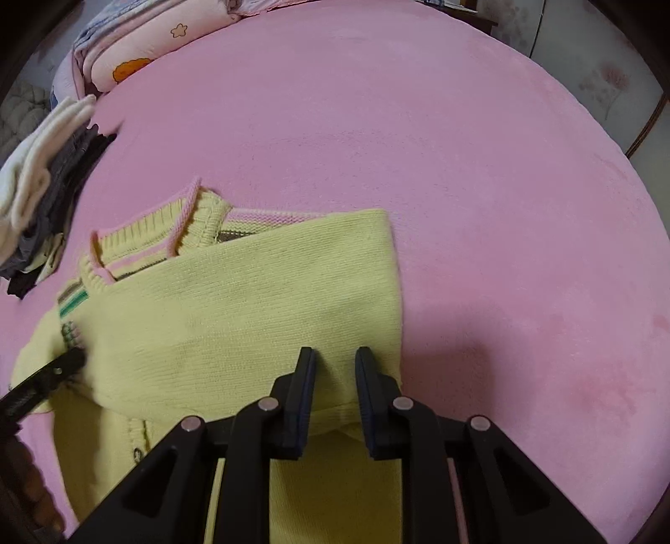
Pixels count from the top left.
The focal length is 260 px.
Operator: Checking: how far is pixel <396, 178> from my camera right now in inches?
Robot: Pixel <396, 178> sits about 6.5in away.
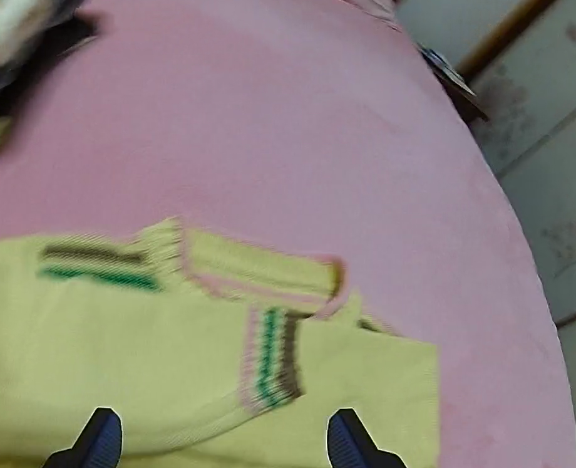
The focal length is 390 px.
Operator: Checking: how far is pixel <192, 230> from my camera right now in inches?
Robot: Pixel <192, 230> sits about 10.1in away.
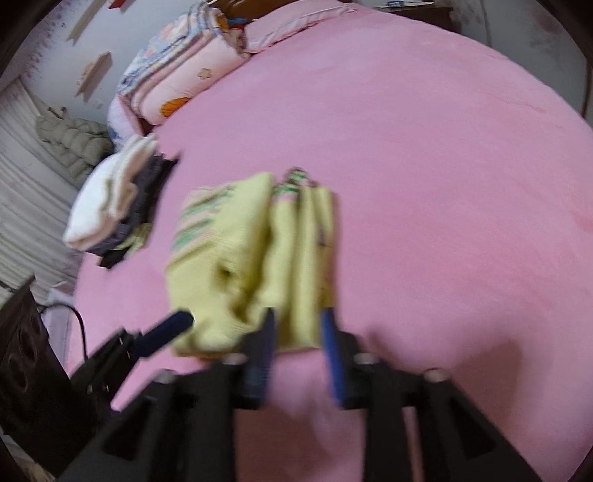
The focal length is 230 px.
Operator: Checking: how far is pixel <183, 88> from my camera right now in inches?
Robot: Pixel <183, 88> sits about 35.6in away.
